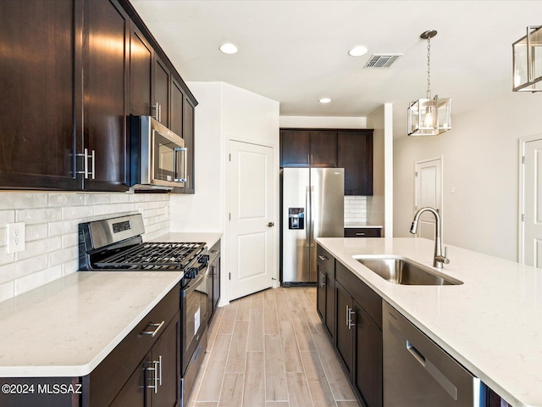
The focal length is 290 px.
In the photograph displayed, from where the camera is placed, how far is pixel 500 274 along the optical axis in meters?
1.59

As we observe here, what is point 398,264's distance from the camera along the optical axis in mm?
2115

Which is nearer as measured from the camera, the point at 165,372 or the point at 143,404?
the point at 143,404

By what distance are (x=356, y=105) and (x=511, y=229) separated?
2684 millimetres

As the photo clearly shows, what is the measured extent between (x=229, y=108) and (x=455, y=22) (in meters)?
2.35

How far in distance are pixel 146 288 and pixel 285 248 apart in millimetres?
3072

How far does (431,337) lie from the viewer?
3.07 ft

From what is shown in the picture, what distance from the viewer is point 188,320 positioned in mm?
1749

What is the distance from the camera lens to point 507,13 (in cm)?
217

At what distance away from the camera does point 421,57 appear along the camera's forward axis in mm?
2873

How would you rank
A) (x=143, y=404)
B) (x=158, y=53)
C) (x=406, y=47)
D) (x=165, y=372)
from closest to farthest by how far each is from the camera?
1. (x=143, y=404)
2. (x=165, y=372)
3. (x=158, y=53)
4. (x=406, y=47)

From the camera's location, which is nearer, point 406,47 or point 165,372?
point 165,372

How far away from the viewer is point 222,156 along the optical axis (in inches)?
138

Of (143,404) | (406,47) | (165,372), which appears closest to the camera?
(143,404)

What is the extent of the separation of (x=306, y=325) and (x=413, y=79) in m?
3.02

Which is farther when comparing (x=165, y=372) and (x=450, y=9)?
(x=450, y=9)

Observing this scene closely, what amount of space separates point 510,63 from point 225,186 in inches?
129

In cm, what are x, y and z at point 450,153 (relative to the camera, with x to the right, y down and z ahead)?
(314, -87, 512)

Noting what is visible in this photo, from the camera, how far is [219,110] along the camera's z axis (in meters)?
3.48

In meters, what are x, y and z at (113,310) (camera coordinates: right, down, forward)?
(-0.57, 0.39, 1.06)

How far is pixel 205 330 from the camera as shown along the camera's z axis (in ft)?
7.45

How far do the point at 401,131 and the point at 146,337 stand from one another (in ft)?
20.5

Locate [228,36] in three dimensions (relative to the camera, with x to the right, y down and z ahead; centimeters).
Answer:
(-37, -143, 251)
